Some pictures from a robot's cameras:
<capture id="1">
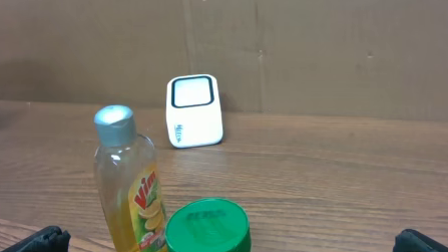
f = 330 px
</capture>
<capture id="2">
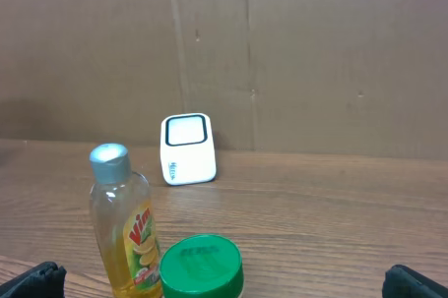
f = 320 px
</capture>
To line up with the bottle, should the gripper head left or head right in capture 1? left
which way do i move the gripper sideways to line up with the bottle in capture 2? left
